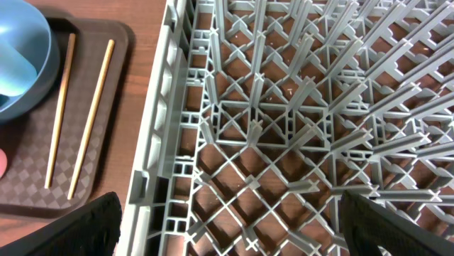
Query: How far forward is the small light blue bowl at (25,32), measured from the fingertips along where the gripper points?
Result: approximately 30.9 cm
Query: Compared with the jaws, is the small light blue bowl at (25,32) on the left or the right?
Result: left
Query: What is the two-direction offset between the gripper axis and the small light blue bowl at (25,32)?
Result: left 31.1 cm, up 5.7 cm
